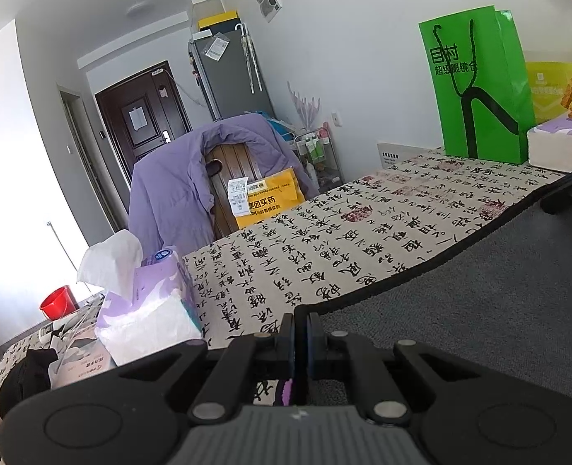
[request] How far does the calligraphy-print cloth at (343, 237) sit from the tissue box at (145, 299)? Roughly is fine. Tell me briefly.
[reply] 0.25 meters or so.
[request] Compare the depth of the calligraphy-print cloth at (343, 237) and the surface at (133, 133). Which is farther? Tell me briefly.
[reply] The surface at (133, 133) is further away.
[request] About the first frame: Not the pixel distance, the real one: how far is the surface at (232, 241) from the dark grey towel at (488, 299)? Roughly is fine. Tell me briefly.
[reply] Best guess: 0.40 meters.
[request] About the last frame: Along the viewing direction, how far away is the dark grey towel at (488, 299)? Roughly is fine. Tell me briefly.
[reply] Estimated at 0.17 meters.
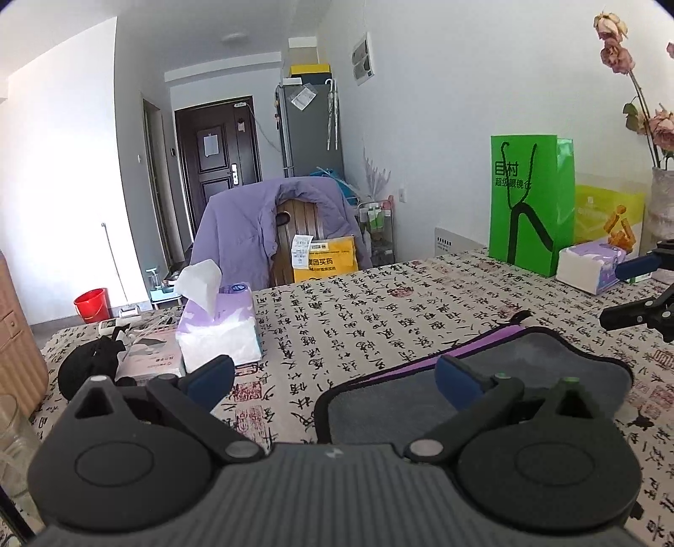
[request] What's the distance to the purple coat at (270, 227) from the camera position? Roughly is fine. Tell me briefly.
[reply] Estimated at 0.94 meters.
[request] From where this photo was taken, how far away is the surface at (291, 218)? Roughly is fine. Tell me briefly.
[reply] Estimated at 1.01 meters.
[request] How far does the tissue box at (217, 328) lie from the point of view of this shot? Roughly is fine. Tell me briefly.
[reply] 0.35 meters or so.
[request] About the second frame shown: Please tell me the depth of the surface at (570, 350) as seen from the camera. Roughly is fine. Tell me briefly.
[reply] About 0.28 meters from the camera.
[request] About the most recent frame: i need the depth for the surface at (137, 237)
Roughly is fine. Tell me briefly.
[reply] 2.38 meters or so.
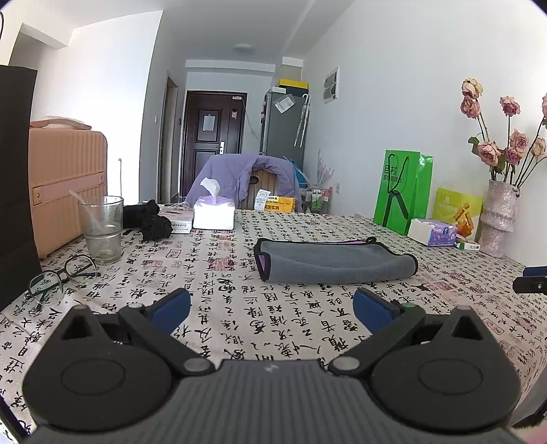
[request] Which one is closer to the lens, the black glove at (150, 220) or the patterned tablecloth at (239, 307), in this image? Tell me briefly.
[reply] Going with the patterned tablecloth.
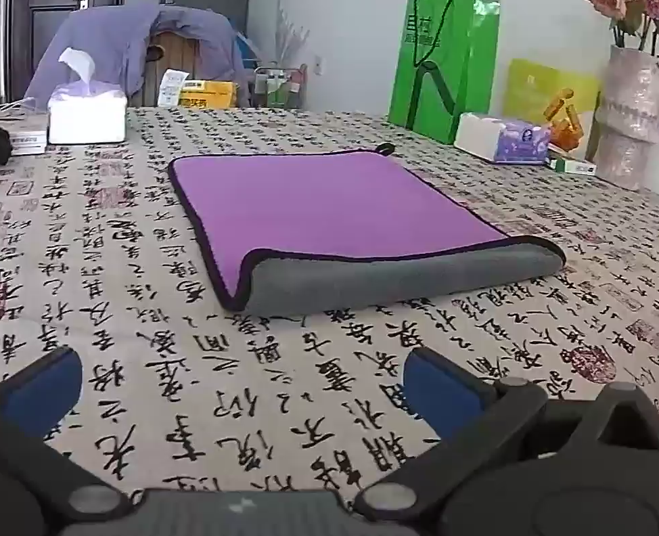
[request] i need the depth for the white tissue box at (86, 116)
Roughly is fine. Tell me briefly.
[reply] Looks like 0.56 meters.
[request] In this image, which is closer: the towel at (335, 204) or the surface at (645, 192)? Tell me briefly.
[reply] Going with the towel at (335, 204).
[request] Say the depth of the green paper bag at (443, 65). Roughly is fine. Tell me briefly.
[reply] It's 0.83 meters away.
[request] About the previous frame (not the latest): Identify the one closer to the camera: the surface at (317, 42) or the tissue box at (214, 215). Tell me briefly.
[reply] That would be the tissue box at (214, 215).
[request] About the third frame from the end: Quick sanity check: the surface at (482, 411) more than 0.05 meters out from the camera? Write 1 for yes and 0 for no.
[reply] 1
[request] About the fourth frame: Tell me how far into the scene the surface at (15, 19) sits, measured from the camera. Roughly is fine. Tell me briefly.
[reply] Looks like 3.66 meters.
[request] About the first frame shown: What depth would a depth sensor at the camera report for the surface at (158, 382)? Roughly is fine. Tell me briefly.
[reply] Its depth is about 0.06 meters.
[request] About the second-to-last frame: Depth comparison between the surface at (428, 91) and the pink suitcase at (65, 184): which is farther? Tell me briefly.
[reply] It would be the surface at (428, 91).
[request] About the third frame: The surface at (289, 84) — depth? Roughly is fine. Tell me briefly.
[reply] Around 3.13 meters.
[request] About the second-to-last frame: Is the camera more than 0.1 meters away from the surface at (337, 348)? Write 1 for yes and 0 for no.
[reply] 1
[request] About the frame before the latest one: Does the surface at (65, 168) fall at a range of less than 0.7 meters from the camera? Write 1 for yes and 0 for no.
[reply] 1
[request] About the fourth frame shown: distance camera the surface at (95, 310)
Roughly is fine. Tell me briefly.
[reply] 0.28 meters, roughly.
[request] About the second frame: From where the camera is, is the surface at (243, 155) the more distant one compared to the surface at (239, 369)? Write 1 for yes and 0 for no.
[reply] 1
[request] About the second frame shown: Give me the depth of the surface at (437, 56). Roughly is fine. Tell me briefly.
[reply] The surface at (437, 56) sits about 1.16 meters away.
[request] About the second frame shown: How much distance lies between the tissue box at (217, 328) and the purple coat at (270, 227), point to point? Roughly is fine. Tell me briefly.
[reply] ~0.63 meters
